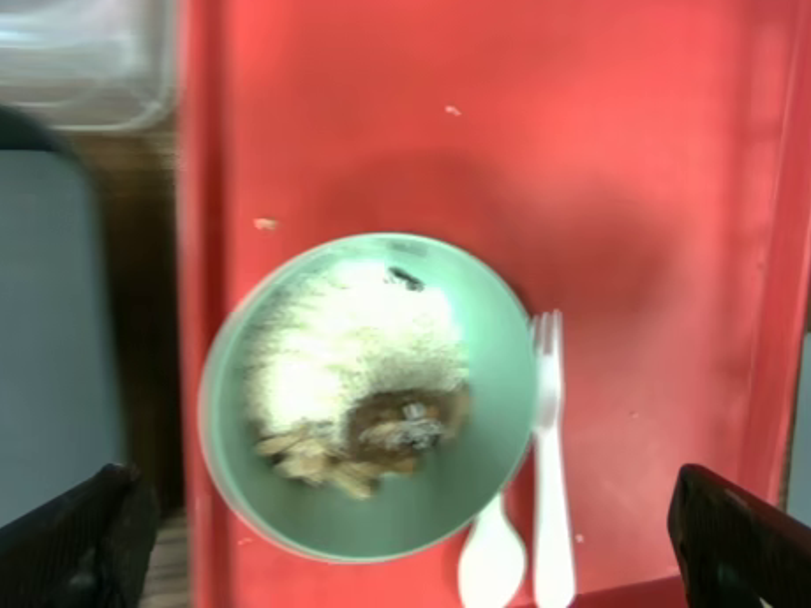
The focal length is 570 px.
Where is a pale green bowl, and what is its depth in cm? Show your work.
Location: (332, 527)
Opposite edges: (200, 398), (535, 398)
Span in the image = 535 - 200 = 335 px
Physical span ≈ 12.3 cm
Depth = focal length * physical span / span in the image = 570 * 12.3 / 335 = 20.9 cm
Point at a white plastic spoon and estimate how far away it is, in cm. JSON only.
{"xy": [492, 557], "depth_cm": 27.1}
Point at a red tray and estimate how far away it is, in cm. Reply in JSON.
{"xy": [563, 120], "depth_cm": 25.3}
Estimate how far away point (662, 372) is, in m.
0.291
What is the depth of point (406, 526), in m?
0.220
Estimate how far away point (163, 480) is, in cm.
22.4
